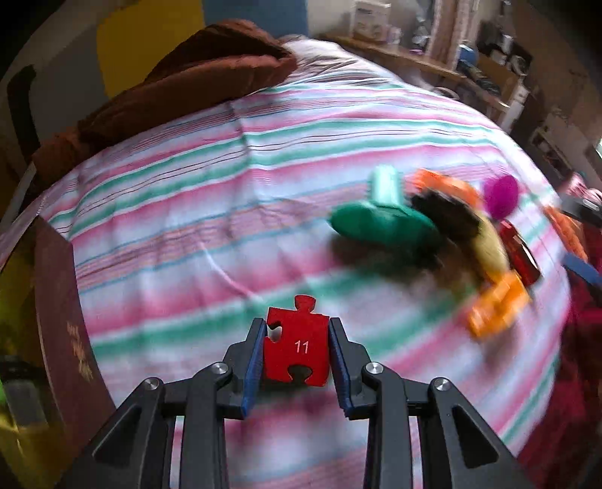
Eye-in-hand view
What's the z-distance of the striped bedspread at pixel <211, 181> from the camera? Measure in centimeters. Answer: 19.5
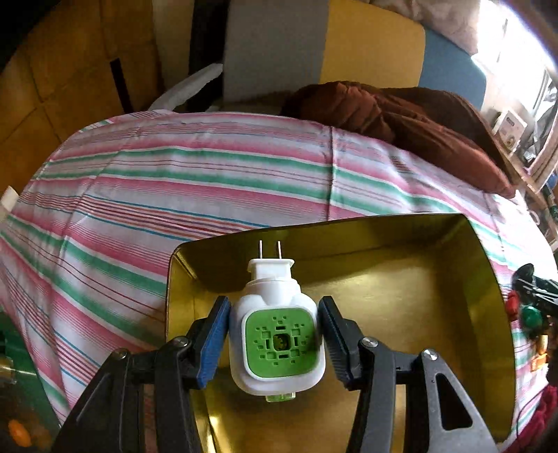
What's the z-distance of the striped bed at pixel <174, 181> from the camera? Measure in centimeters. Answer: 23.4
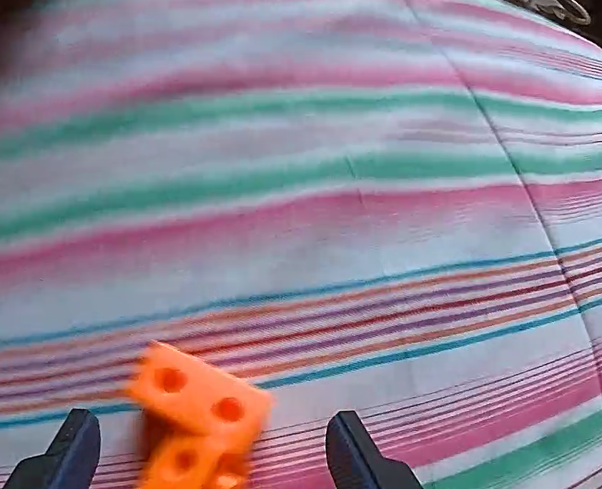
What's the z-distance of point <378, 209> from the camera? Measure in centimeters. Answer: 18.2
